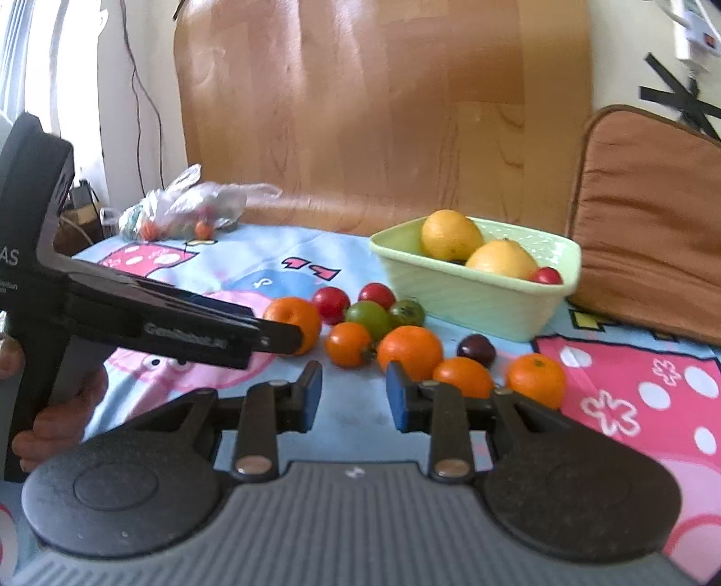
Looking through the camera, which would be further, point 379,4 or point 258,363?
point 379,4

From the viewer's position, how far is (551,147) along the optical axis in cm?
33.9

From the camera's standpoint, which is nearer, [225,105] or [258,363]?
[258,363]

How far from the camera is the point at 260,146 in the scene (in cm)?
55.2

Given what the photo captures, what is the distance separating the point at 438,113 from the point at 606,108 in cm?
22.6

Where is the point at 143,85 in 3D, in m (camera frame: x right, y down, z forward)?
(-0.516, -0.507, 0.590)

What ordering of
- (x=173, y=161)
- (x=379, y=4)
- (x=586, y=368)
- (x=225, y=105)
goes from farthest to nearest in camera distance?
(x=173, y=161) > (x=225, y=105) > (x=379, y=4) > (x=586, y=368)

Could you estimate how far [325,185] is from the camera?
526 millimetres

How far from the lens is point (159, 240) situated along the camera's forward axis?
49.3 cm

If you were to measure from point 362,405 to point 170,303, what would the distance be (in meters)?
0.116

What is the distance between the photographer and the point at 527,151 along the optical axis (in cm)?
35.8

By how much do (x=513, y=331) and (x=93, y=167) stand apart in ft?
3.007

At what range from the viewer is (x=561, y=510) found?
0.038 m

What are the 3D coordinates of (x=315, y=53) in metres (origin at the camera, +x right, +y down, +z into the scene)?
(-0.057, -0.363, 0.416)

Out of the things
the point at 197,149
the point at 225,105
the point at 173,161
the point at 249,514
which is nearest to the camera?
the point at 249,514

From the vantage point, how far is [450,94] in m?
0.362

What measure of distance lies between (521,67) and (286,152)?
39.3cm

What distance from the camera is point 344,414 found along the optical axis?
178 mm

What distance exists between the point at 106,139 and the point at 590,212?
0.950 metres

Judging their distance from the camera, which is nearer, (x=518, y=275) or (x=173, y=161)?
(x=518, y=275)

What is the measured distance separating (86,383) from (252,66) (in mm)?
570

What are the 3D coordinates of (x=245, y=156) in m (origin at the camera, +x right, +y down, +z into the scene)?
(-0.205, -0.257, 0.579)

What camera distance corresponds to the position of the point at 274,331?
0.182 metres
